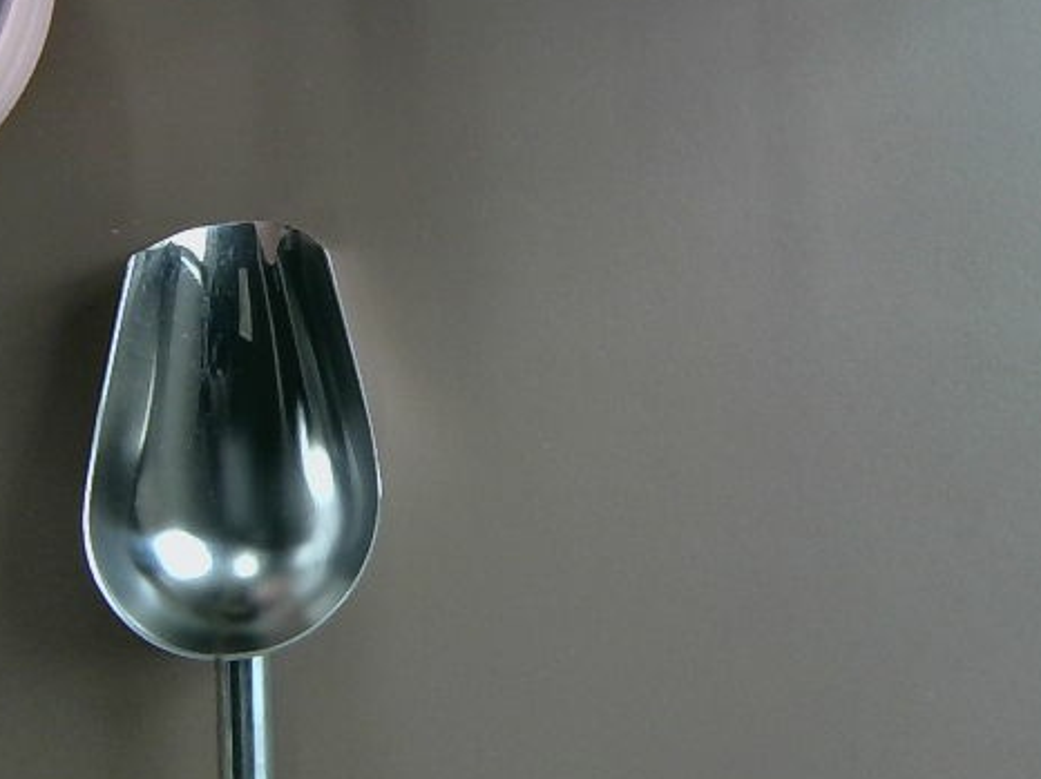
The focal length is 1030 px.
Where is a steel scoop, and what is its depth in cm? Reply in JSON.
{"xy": [231, 447], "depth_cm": 35.6}
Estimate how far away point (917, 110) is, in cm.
39.3
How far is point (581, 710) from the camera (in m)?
0.38
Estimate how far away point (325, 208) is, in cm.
38.5
